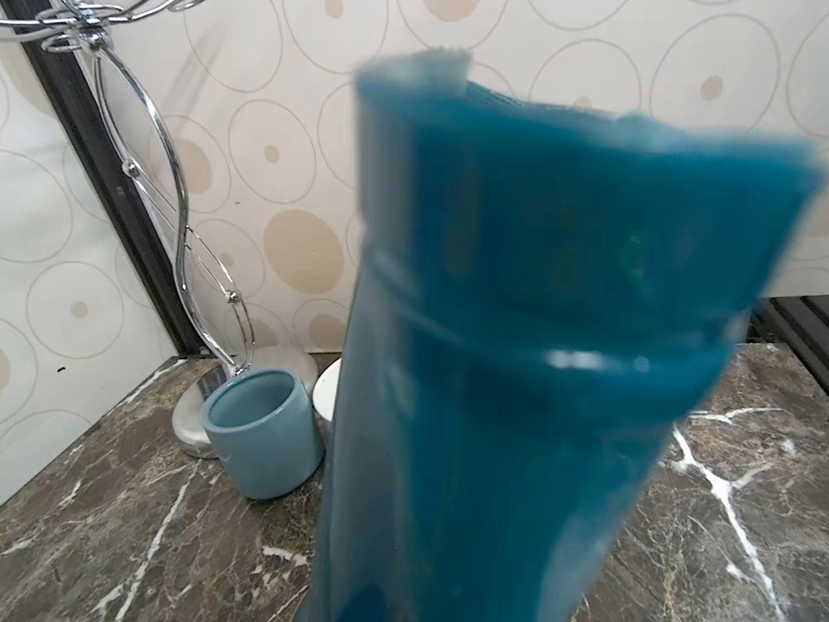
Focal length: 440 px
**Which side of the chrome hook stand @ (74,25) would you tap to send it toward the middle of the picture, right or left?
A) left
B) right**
A

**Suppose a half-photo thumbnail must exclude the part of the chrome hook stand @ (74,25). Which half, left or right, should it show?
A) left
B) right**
B

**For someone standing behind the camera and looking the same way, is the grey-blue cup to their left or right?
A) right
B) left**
B

